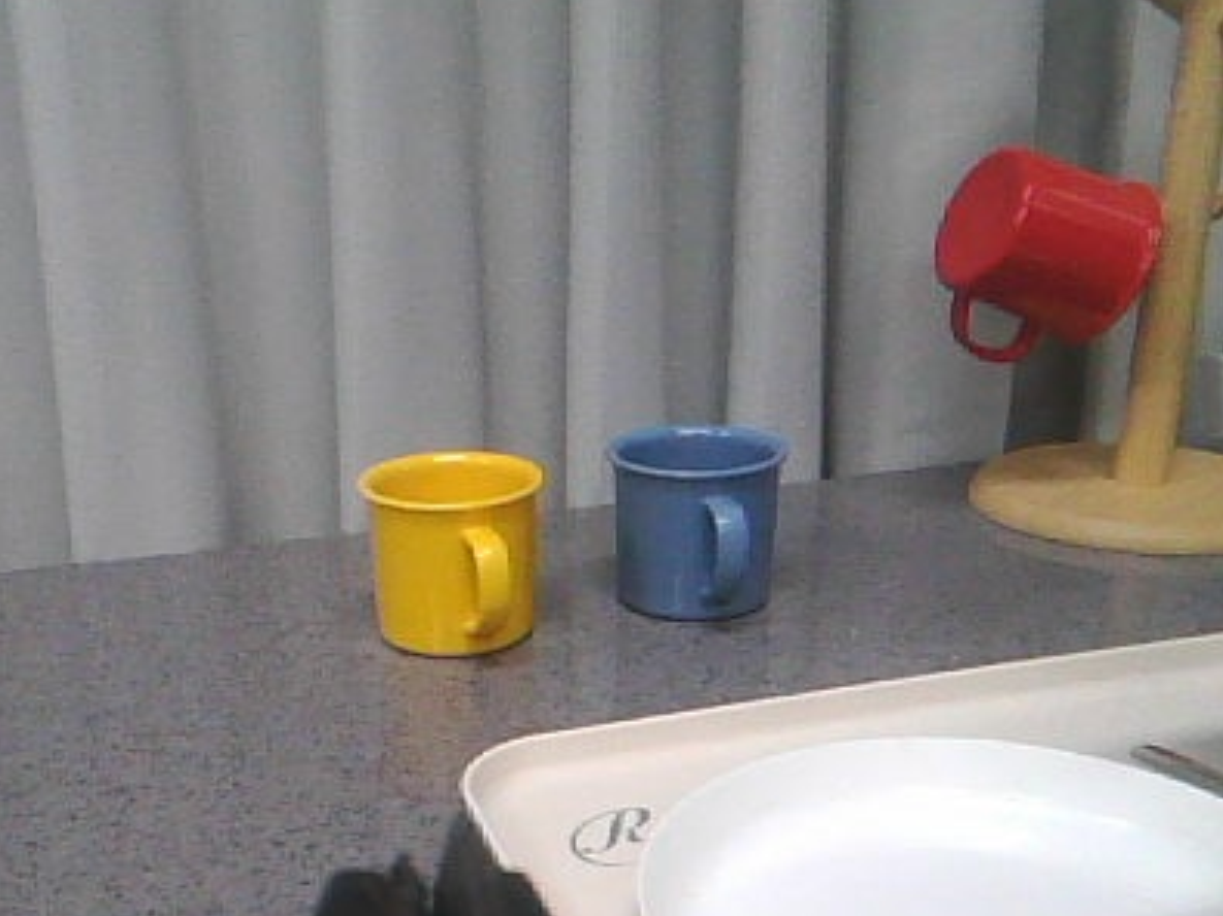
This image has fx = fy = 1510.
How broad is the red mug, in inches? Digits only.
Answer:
3.8
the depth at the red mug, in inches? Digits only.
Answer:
26.8
